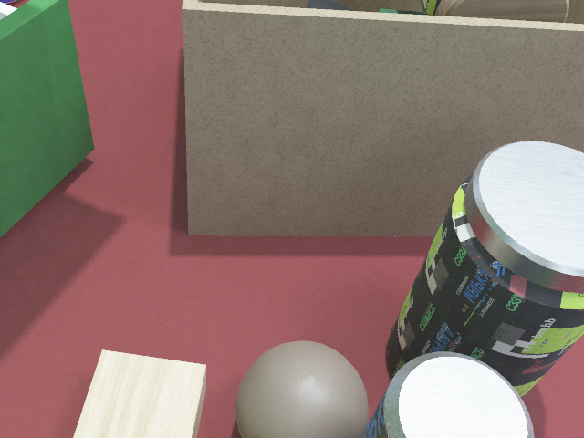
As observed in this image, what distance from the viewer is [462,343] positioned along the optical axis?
11.52 inches

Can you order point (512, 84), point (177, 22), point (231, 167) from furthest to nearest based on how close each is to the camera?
point (177, 22) → point (231, 167) → point (512, 84)

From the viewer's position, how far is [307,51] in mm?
311

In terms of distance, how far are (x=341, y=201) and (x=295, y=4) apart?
0.195 meters

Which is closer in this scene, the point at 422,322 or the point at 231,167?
the point at 422,322

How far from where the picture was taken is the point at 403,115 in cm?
34.9

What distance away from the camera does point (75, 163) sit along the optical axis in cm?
42.6

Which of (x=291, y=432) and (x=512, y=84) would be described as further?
(x=512, y=84)

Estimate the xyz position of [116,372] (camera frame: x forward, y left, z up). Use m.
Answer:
(0.315, 0.089, -0.078)

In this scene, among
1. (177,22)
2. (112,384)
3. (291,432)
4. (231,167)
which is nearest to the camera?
(291,432)

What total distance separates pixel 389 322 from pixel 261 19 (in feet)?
0.661

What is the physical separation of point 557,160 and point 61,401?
280 mm

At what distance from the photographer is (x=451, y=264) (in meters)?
0.277

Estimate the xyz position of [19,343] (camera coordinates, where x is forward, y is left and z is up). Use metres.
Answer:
(0.355, 0.155, -0.071)

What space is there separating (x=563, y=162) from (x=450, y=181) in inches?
4.75

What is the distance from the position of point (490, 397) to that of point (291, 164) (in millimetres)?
194

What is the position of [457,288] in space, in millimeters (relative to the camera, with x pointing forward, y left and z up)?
(277, -74, -31)

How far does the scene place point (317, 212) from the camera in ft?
1.342

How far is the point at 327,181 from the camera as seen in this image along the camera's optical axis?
1.267ft

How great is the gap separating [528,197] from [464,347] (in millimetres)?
79

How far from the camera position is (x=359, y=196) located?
1.313 ft

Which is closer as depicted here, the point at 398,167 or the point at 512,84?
the point at 512,84

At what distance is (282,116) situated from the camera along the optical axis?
1.123 ft
